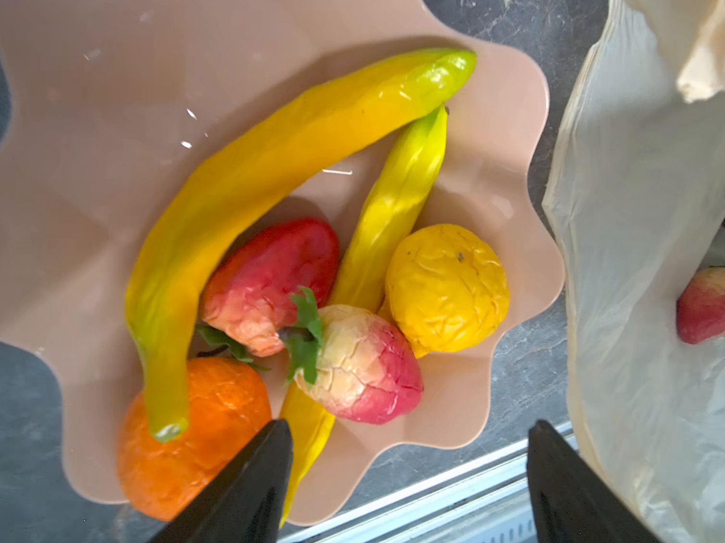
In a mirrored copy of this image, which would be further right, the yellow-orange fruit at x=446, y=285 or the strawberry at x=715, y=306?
the yellow-orange fruit
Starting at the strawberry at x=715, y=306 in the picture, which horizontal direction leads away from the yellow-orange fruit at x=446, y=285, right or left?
right
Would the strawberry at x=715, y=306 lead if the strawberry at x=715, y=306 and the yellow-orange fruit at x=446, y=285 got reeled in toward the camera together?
no
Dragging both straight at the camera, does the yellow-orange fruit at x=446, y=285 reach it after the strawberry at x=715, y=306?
no
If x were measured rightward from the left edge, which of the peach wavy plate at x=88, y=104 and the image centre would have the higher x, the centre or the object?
the centre
